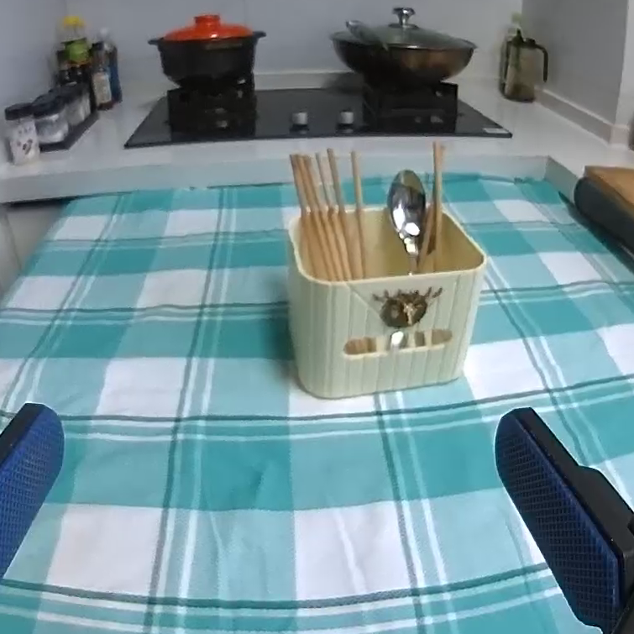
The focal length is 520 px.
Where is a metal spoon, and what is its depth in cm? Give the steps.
Pixel: (405, 212)
Endpoints: (407, 170), (407, 254)
Apparent size = 254 - 170 = 84 px
True size ≈ 8.1 cm
Distance from the camera = focal length · true size / apparent size = 520 · 8.1 / 84 = 50.1 cm
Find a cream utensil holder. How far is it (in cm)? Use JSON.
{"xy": [386, 325], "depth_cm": 41.0}
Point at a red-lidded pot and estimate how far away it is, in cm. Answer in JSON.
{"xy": [207, 44], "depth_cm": 94.7}
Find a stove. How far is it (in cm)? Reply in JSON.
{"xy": [319, 115], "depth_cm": 103.3}
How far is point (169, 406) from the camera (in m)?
0.444
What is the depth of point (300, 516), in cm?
34.5
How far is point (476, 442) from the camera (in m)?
0.392
